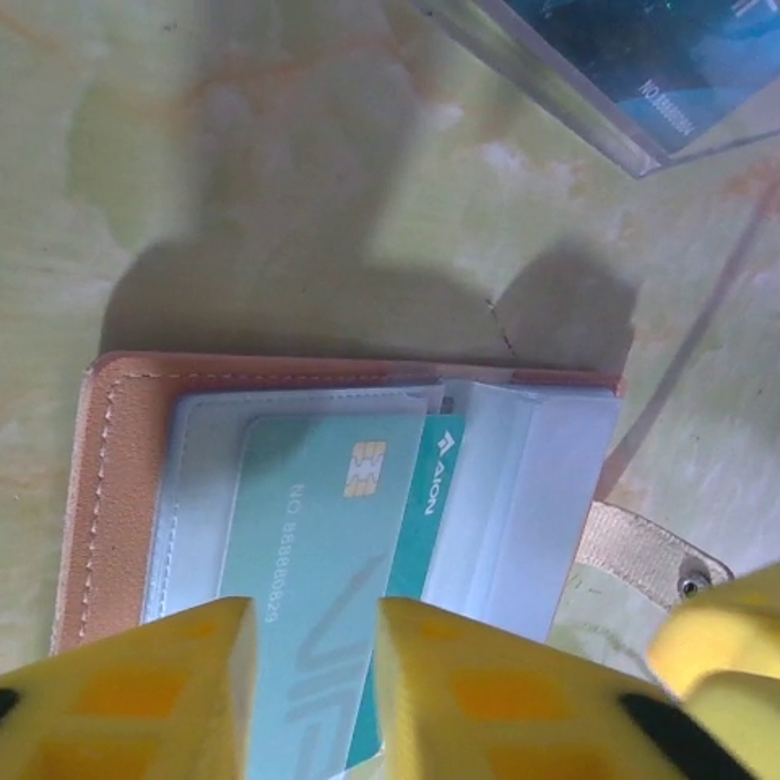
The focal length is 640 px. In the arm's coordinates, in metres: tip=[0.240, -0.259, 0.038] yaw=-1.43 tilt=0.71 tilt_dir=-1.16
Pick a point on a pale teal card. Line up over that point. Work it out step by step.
Pale teal card: at (307, 519)
Spot straight below the gripper: (253, 542)
Error right in the image ≈ 0.012 m
Error up in the image ≈ 0.001 m
Image right, in the arm's axes = (cos(yaw), sin(yaw)) = (cos(-1.43), sin(-1.43)) = (0.140, -0.990)
Image up, in the arm's axes = (-sin(yaw), cos(yaw)) = (0.990, 0.140)
Move = error right × image right + error up × image up = 0.012 × (0.140, -0.990) + 0.001 × (0.990, 0.140) = (0.003, -0.012) m
New position = tip + move = (0.240, -0.259) + (0.003, -0.012) = (0.243, -0.271) m
Distance to move = √(0.003² + (-0.012)²) = 0.012 m
Already lined up (within 0.02 m)? 0.012 < 0.02, so yes
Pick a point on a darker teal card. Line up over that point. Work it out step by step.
Darker teal card: at (429, 504)
Spot straight below the gripper: (253, 542)
Error right in the image ≈ 0.045 m
Error up in the image ≈ -0.007 m (measured parallel to the ground, though from here the point appears above the landing spot)
Image right, in the arm's axes = (cos(yaw), sin(yaw)) = (cos(-1.43), sin(-1.43)) = (0.140, -0.990)
Image up, in the arm's axes = (-sin(yaw), cos(yaw)) = (0.990, 0.140)
Move = error right × image right + error up × image up = 0.045 × (0.140, -0.990) + (-0.007) × (0.990, 0.140) = (-0.001, -0.046) m
New position = tip + move = (0.240, -0.259) + (-0.001, -0.046) = (0.239, -0.305) m
Distance to move = √((-0.001)² + (-0.046)²) = 0.046 m
Already lined up (within 0.02 m)? 0.046 ≥ 0.02, so no
